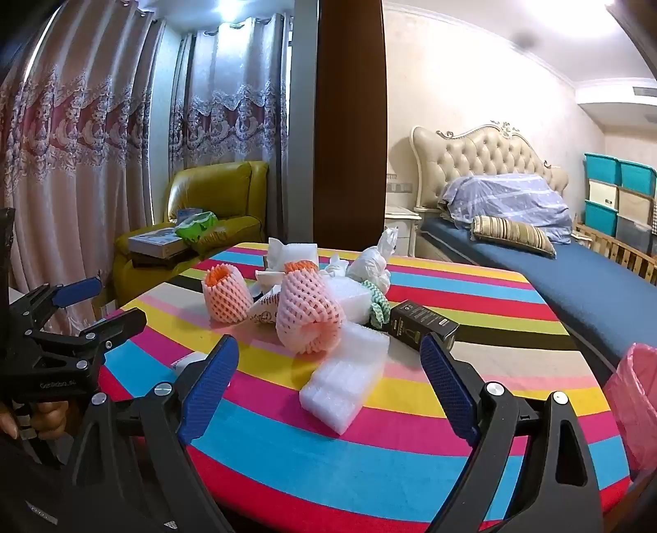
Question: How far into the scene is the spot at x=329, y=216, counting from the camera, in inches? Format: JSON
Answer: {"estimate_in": 36.4}

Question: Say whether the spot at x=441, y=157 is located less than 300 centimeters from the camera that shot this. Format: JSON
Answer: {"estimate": true}

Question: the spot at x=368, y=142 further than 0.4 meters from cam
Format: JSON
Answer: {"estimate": true}

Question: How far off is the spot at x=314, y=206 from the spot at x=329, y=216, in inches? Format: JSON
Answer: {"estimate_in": 2.7}

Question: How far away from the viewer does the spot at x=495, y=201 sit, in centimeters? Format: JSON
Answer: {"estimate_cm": 147.6}

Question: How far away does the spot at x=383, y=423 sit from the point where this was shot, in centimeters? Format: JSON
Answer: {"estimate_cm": 20.1}

